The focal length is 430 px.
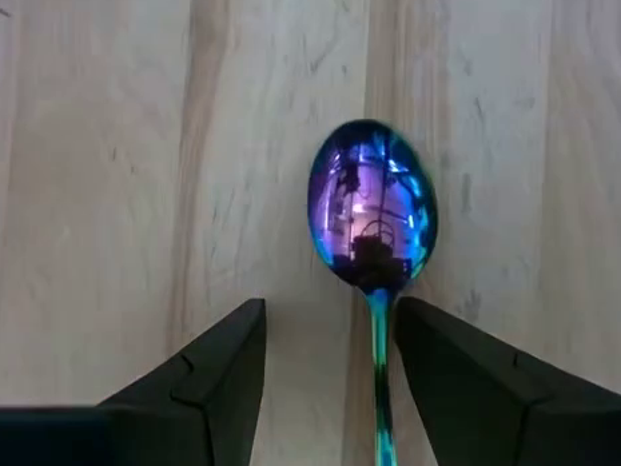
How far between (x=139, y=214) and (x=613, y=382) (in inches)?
4.96

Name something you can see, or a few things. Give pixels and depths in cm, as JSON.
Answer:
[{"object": "iridescent purple-blue spoon", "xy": [373, 211], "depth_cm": 9.3}]

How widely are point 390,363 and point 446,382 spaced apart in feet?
0.09

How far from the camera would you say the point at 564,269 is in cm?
11.0

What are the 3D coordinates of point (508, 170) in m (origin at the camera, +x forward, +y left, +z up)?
(0.111, -0.049, 0.016)

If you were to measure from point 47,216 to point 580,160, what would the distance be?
0.451 feet

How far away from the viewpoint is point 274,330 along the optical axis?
106mm

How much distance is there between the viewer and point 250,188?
0.357ft

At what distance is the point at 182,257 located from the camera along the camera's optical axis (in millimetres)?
109

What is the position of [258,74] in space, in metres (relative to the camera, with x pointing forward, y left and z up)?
(0.112, 0.014, 0.041)

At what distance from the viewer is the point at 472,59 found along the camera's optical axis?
0.369ft

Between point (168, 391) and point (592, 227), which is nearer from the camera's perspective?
point (168, 391)

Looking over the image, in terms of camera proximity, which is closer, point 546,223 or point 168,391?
point 168,391

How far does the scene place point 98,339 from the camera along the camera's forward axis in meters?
0.11

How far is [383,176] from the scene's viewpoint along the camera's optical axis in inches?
3.70

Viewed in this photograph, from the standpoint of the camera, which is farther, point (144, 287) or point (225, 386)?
point (144, 287)

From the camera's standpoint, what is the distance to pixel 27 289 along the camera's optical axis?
109 mm

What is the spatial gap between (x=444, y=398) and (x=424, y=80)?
0.08m
